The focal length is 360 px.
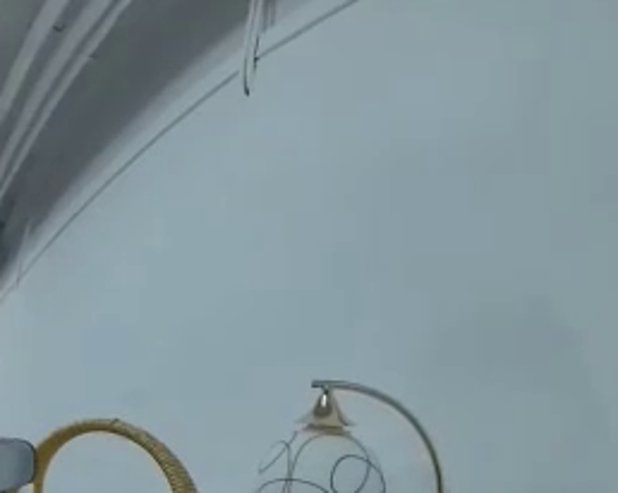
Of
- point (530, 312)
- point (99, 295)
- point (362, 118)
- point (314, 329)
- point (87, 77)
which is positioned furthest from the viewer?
point (87, 77)

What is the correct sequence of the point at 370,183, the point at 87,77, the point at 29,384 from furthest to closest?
the point at 87,77, the point at 29,384, the point at 370,183

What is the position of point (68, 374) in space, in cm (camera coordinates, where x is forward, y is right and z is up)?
(110.2, -89.3, -42.7)

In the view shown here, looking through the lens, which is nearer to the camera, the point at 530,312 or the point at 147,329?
the point at 530,312

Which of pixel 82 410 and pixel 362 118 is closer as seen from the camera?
pixel 362 118

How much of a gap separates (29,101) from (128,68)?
685 millimetres

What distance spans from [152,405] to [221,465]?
0.286 meters

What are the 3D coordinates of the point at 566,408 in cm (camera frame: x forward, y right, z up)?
(33.6, 28.8, -15.1)

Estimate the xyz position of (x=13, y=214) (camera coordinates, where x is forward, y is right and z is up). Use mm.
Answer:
(3211, -3042, 559)

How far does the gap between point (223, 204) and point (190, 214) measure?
0.449 ft

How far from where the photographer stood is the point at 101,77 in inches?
102.59

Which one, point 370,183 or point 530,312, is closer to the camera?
point 530,312

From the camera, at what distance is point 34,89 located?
1677mm

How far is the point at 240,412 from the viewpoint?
57.3cm

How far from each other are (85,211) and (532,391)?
187.7 centimetres

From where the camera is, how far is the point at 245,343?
0.640 metres

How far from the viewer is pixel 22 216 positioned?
2.962 metres

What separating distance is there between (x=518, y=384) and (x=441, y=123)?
0.419 metres

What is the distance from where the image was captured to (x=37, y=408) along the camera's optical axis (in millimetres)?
1218

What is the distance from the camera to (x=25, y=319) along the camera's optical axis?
5.931ft

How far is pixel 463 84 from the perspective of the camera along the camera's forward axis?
62.1 centimetres

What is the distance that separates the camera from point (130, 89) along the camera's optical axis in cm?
196.6

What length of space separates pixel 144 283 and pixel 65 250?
101.5cm
